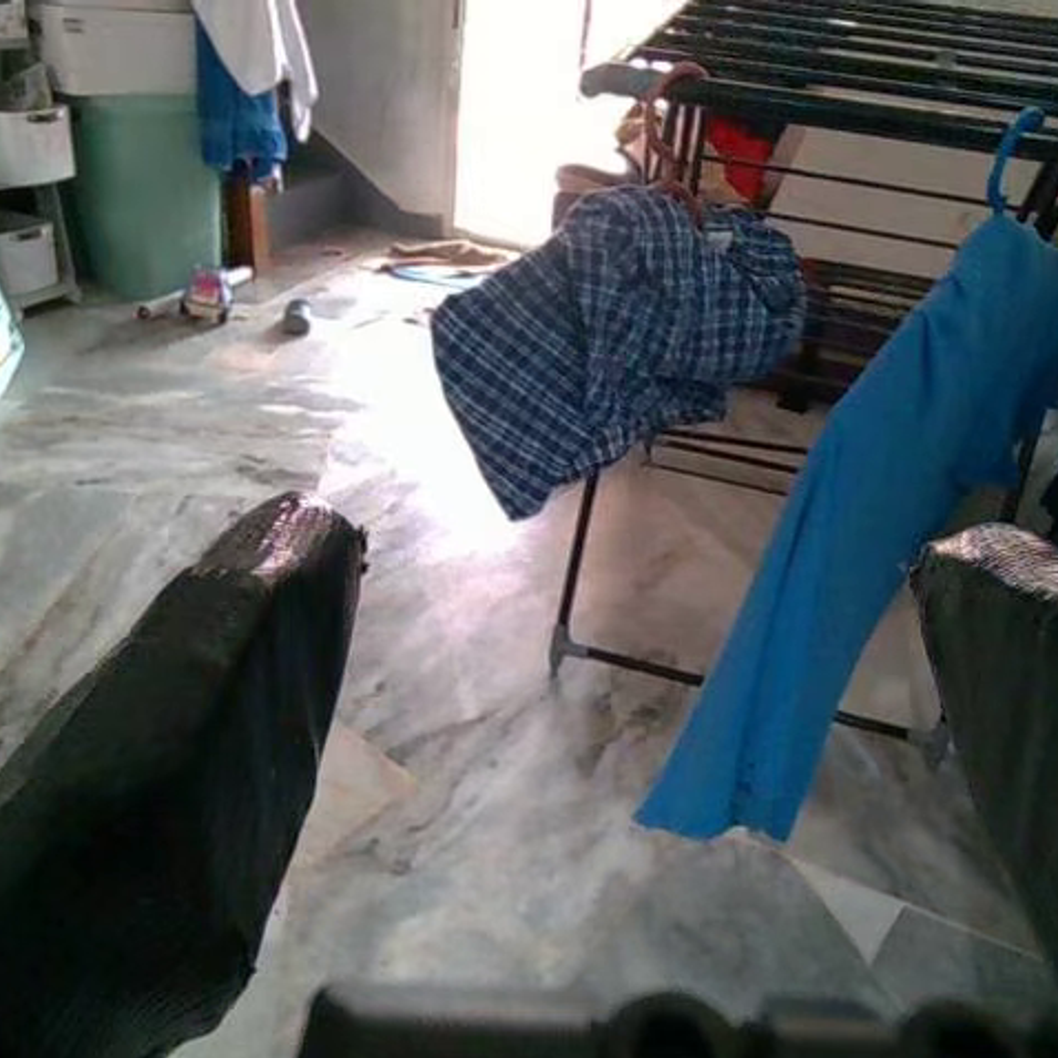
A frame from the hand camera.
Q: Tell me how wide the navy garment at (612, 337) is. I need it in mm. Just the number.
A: 182
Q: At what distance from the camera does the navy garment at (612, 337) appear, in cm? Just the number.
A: 67
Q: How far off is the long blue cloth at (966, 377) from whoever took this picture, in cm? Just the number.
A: 65
